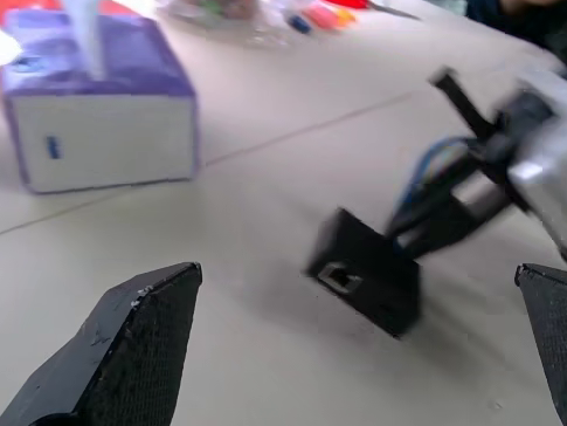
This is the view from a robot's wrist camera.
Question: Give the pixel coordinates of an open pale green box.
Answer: I can't answer that: there isn't an open pale green box in the photo.

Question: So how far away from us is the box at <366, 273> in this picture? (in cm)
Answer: 21.4 centimetres

